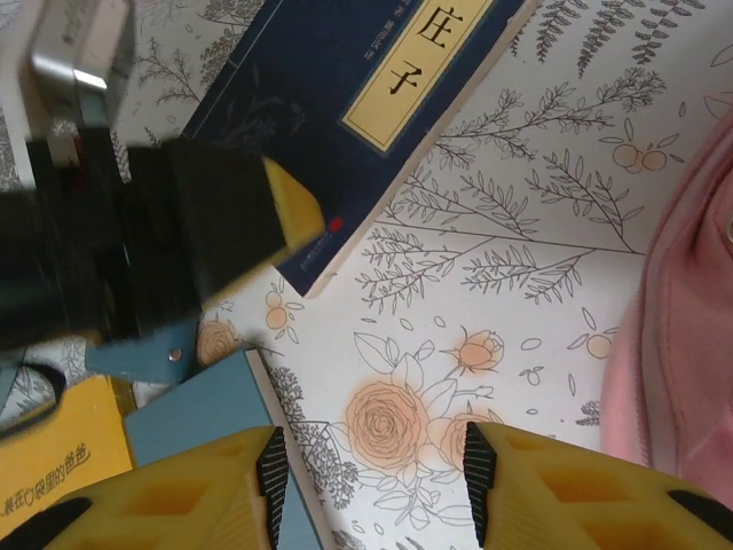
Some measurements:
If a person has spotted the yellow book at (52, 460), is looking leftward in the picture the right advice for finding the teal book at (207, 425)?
no
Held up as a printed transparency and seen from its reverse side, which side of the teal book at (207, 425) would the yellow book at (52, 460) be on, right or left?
right
